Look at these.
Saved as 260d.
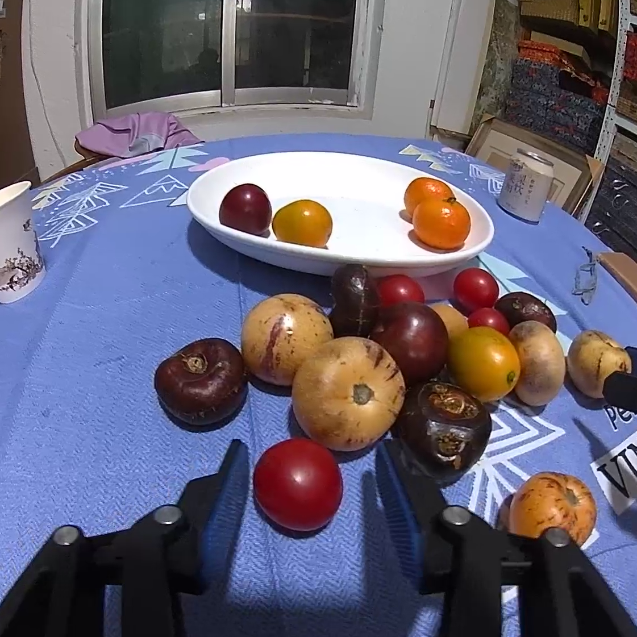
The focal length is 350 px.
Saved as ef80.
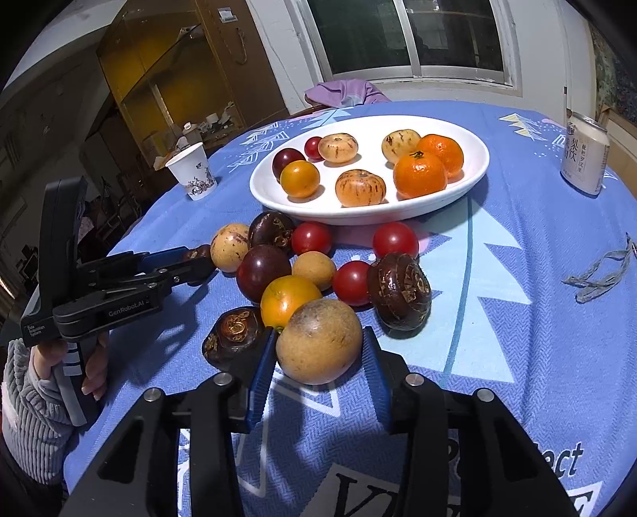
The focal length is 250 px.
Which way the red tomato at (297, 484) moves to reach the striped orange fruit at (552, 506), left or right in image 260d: right.
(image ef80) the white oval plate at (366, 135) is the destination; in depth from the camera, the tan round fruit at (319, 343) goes farther
